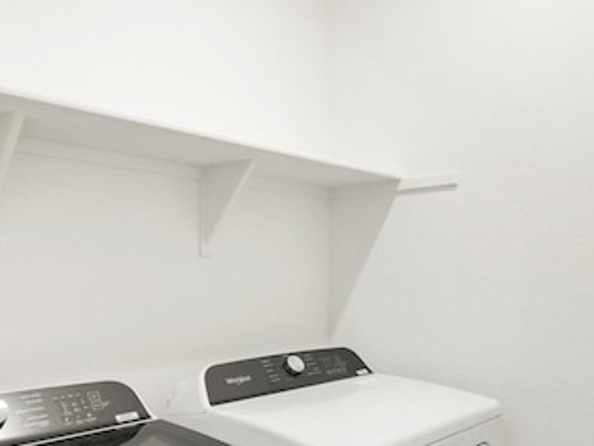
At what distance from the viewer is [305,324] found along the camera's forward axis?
2.20 meters

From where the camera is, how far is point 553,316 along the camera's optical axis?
1523 millimetres

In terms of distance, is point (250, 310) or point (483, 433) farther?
point (250, 310)

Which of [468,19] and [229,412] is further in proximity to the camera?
[468,19]

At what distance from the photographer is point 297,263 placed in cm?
220

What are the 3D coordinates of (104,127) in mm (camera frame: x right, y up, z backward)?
(-447, 223, -1502)

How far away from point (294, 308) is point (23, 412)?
1023 mm

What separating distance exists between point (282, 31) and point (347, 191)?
0.66 m

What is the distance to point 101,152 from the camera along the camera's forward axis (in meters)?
1.75

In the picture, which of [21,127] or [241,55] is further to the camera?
[241,55]

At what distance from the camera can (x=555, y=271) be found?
153cm

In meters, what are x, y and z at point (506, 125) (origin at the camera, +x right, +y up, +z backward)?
(0.70, 0.32, -1.72)

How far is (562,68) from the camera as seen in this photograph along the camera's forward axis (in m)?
1.59

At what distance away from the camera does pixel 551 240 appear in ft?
5.11

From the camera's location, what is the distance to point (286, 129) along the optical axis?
222 centimetres

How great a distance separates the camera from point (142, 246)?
181 cm

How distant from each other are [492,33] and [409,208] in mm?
663

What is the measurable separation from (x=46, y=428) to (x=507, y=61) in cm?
166

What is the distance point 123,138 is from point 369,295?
1016 millimetres

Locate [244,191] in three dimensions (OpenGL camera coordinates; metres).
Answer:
(-0.16, 0.10, -2.04)

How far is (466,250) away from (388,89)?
2.38ft
